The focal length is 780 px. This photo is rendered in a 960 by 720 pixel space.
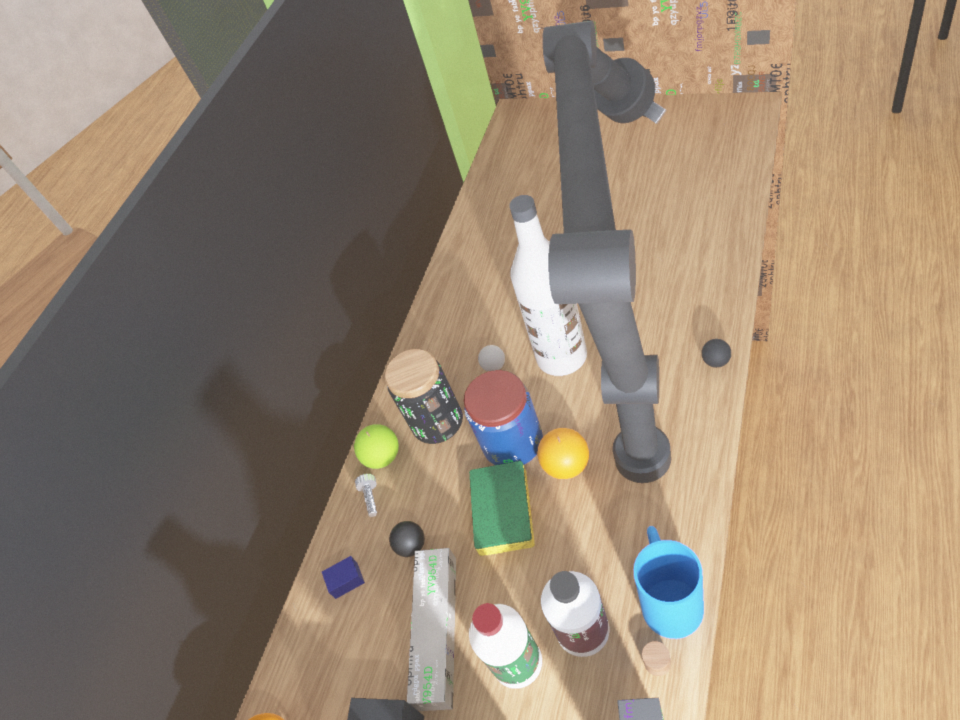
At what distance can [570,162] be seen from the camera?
27.73 inches

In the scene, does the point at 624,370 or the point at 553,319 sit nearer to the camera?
the point at 624,370

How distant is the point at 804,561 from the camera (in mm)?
1610

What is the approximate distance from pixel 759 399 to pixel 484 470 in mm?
1052

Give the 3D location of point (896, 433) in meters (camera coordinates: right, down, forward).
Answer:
(0.921, 0.163, 1.725)

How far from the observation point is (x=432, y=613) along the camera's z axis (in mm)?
928

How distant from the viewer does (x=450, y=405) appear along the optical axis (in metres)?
1.071

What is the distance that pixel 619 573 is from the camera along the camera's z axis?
939mm

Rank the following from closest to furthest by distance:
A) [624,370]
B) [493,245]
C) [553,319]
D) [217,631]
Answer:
[624,370] → [553,319] → [217,631] → [493,245]

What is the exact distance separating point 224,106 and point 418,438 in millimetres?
522

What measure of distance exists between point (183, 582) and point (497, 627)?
50.2cm

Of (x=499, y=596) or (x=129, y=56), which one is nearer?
(x=499, y=596)

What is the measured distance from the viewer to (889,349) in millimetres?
1852

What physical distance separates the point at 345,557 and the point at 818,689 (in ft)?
3.237

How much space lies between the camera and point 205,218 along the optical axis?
1.030 meters

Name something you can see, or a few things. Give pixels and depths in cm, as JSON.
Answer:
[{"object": "bottle", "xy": [535, 301], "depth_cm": 100.5}, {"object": "jar", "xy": [423, 396], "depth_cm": 102.2}]

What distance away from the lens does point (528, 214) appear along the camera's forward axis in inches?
36.09

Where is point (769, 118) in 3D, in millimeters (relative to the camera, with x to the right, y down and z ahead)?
(501, -418, 1349)
